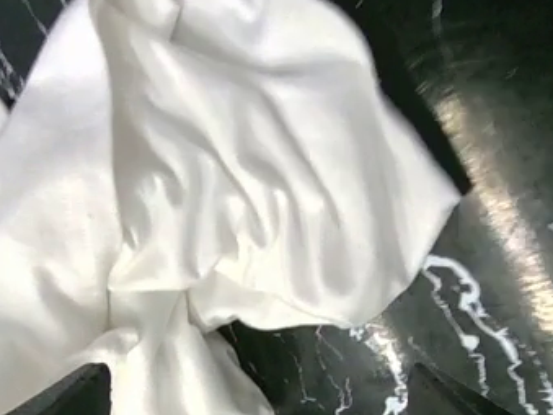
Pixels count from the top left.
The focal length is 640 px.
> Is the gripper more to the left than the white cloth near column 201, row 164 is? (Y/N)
N.
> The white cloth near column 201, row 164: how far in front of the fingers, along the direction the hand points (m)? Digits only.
0.129
